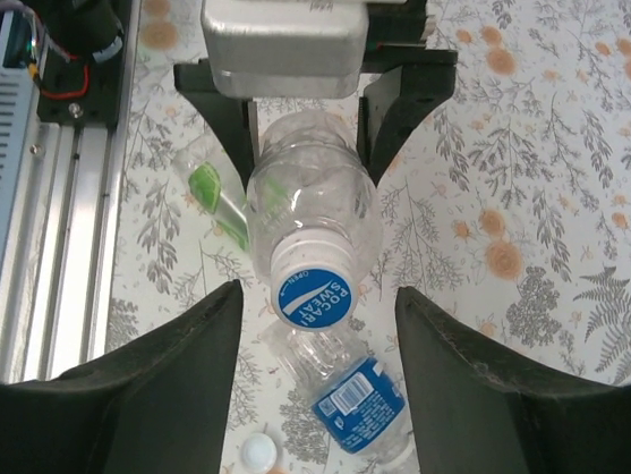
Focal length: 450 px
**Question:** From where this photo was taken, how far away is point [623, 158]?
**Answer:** I'd say 532 mm.

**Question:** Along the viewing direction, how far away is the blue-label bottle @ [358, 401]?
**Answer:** Approximately 330 mm.

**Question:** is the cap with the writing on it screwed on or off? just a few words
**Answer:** on its bottle

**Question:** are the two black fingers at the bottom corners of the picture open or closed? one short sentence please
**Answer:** they're open, with a clear gap between them.

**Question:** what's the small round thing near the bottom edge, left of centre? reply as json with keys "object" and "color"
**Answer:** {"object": "small round cap-like disc", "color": "white"}

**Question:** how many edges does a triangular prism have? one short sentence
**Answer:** a triangular prism has nine edges.

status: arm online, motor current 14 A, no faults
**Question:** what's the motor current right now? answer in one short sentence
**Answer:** the motor current is 14 A.

